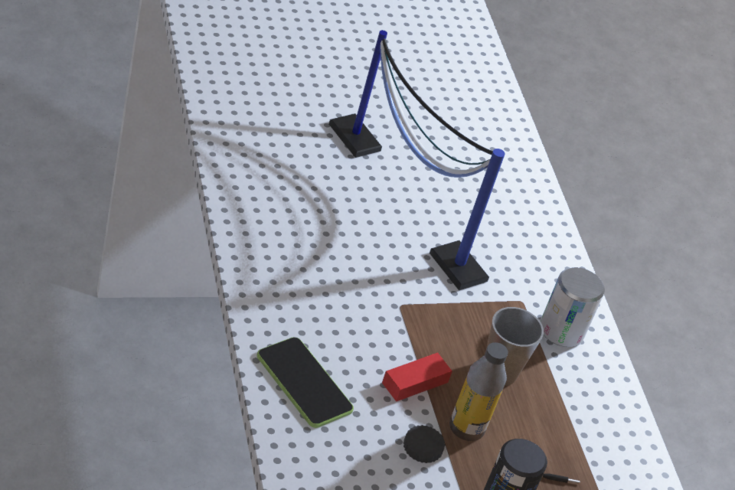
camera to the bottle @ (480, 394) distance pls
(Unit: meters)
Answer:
~2.39 m
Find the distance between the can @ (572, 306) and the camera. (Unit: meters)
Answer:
~2.57 m
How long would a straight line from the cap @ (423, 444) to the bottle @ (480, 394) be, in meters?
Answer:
~0.11 m
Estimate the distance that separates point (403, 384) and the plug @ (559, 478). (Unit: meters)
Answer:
~0.26 m
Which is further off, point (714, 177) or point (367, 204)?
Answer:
point (714, 177)
